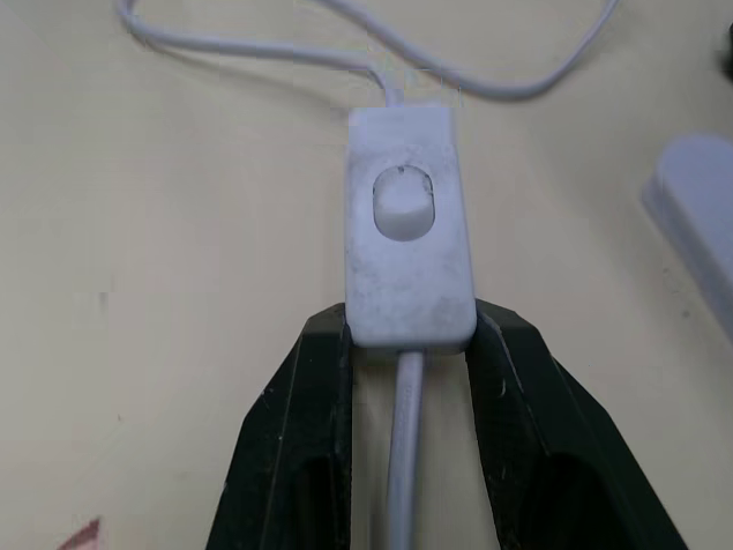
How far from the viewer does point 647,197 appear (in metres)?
0.13

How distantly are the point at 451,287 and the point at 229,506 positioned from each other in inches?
1.99

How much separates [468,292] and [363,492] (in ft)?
0.14

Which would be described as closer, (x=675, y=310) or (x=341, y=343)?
(x=341, y=343)

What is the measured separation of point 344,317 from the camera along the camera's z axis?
86mm

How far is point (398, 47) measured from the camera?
0.15 meters

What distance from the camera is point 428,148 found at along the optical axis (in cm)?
9.6

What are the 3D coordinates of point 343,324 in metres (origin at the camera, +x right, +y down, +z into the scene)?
(-0.004, 0.009, 0.083)

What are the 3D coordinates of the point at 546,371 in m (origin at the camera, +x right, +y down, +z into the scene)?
(0.027, 0.015, 0.069)

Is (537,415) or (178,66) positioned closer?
(537,415)

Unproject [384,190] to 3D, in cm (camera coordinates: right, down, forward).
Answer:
(0.4, -1.7, 9.0)

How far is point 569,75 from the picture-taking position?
0.16 metres

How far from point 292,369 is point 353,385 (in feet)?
0.10

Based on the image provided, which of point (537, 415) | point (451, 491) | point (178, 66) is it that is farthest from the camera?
point (178, 66)

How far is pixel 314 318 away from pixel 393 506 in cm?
3.5

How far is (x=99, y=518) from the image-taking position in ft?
0.29

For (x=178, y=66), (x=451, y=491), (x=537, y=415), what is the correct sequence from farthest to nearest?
(x=178, y=66)
(x=451, y=491)
(x=537, y=415)

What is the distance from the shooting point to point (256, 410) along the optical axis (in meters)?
0.07

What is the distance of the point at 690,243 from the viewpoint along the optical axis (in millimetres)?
117

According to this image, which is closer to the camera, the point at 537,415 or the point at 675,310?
the point at 537,415

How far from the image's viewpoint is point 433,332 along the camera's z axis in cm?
8.2

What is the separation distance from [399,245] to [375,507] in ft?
0.17

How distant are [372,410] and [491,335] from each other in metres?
0.03
